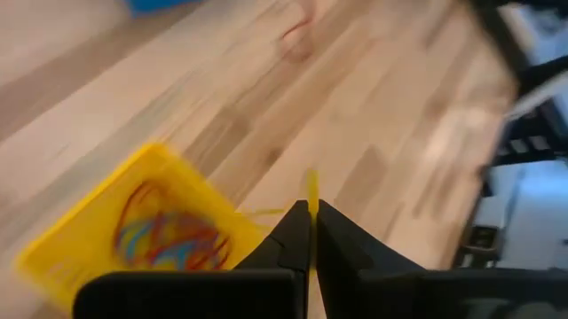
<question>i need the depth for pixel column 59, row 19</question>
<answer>Approximately 9.6 inches.</answer>
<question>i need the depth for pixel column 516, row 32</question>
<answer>Approximately 24.5 inches.</answer>
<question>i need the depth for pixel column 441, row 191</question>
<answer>Approximately 18.0 inches.</answer>
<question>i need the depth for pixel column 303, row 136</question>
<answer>Approximately 13.7 inches.</answer>
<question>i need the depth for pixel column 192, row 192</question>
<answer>Approximately 9.7 inches.</answer>
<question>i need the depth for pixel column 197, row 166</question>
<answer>Approximately 11.1 inches.</answer>
